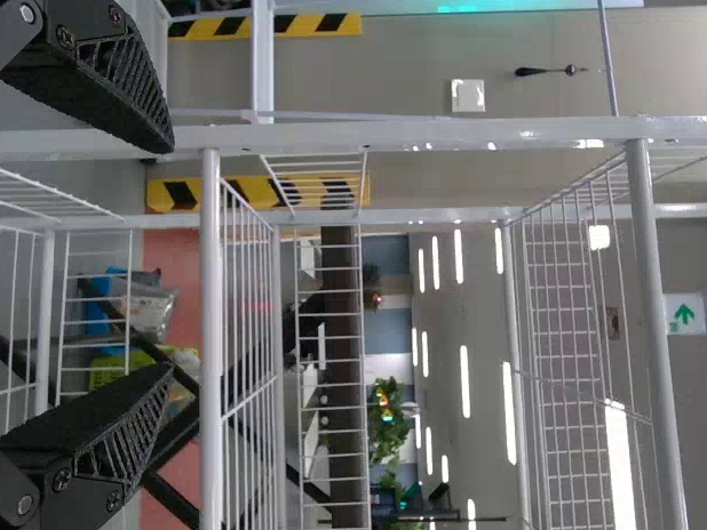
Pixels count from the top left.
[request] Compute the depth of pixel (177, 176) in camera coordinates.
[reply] about 160.0 centimeters
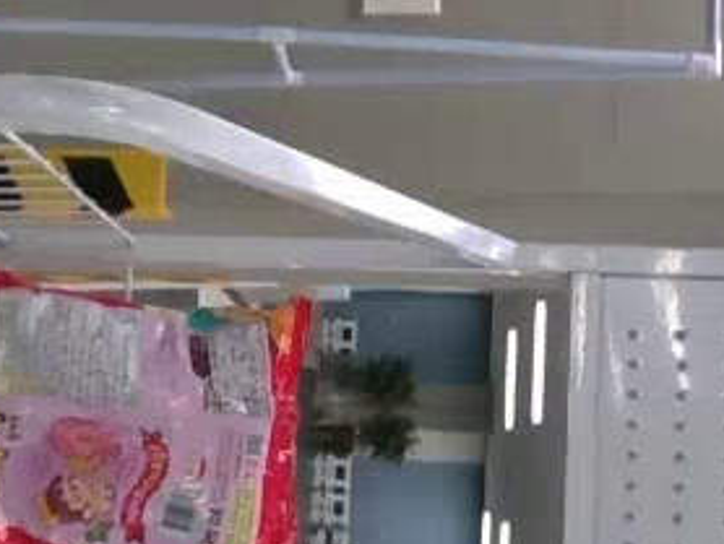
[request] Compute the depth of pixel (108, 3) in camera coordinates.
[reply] about 171.1 centimeters
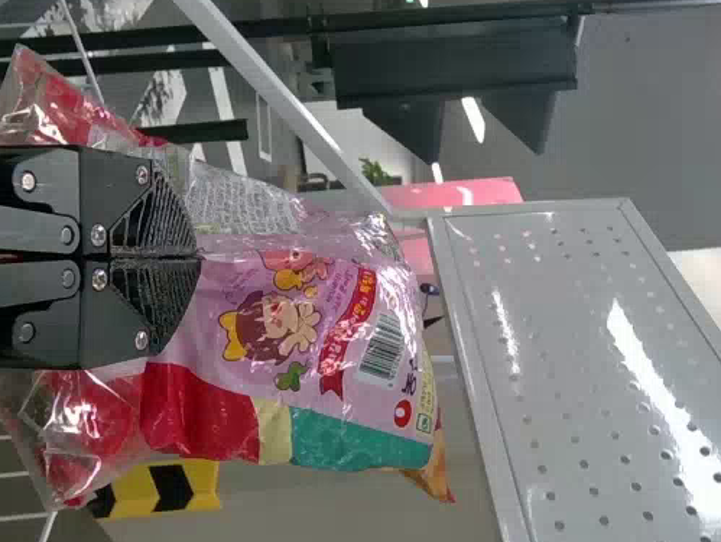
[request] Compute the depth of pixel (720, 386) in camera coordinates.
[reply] about 36.2 centimeters
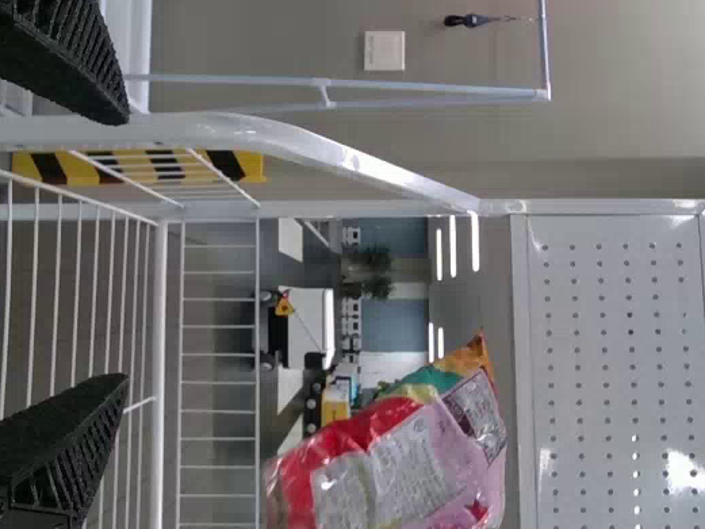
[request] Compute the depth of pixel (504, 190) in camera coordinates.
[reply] about 187.4 centimeters
